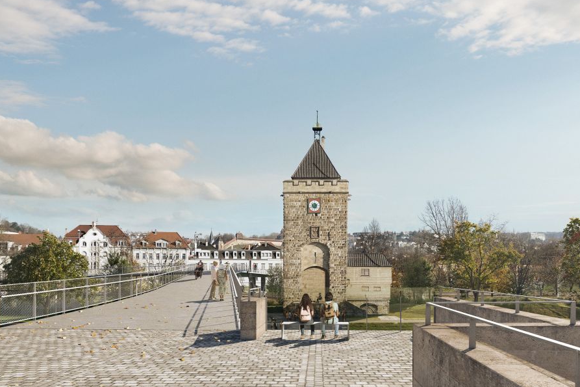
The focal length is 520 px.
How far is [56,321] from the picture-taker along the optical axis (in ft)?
56.8

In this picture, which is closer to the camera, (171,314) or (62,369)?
(62,369)

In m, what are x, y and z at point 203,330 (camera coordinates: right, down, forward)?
(-2.68, 4.24, 15.86)

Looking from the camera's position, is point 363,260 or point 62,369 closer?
point 62,369

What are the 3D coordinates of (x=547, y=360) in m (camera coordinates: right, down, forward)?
(3.14, 2.04, 6.29)

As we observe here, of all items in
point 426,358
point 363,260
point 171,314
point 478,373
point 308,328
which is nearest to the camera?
point 478,373

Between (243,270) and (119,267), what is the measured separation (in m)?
18.3

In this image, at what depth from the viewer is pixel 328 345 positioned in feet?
46.7

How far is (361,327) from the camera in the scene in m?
32.1

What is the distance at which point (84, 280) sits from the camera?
840 inches

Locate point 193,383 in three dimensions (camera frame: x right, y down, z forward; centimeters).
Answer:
(-179, 354, 950)

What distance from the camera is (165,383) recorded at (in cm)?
949

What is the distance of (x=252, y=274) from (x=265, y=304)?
2562 cm

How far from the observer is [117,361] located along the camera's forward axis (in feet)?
37.4

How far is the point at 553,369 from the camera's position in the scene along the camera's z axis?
205 inches

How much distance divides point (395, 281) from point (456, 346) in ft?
205

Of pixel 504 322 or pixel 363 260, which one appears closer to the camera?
pixel 504 322

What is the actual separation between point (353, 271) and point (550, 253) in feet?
104

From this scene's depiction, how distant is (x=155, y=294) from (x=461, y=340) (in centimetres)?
2261

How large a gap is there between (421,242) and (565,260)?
3456 centimetres

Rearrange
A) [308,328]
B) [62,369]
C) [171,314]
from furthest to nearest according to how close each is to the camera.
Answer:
[171,314], [308,328], [62,369]

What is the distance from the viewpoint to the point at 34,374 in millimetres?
10019

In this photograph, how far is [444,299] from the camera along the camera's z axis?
1864 cm
